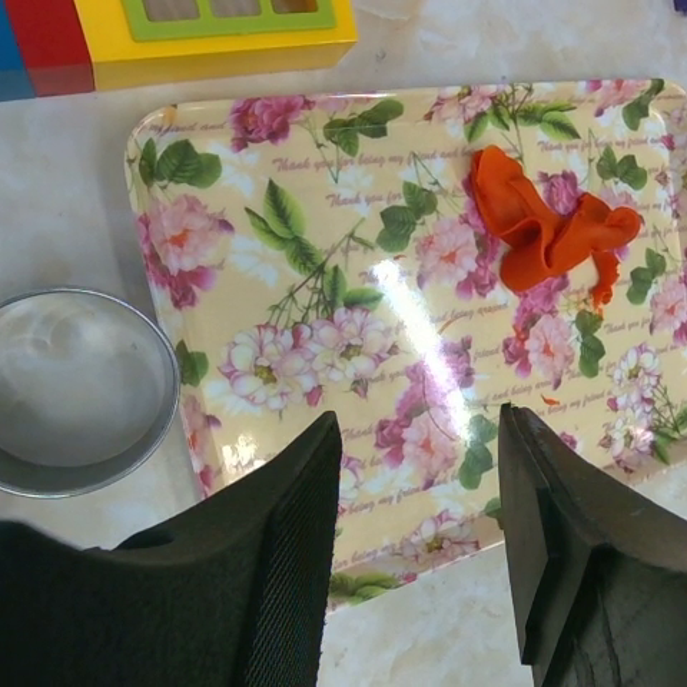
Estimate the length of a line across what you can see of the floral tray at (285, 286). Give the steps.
Real span ≈ 21.5 cm
Edge pixels: (405, 90), (460, 559)
Apparent span = sqrt((460 - 405)^2 + (559 - 90)^2) = 472 px
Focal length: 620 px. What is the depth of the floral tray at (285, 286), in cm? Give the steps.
Depth = focal length * real span / apparent span = 620 * 21.5 / 472 = 28.2 cm
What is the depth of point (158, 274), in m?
0.228
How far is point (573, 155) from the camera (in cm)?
32.5
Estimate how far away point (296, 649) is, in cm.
9.9
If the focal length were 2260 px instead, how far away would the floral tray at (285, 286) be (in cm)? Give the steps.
Depth = focal length * real span / apparent span = 2260 * 21.5 / 472 = 102.9 cm
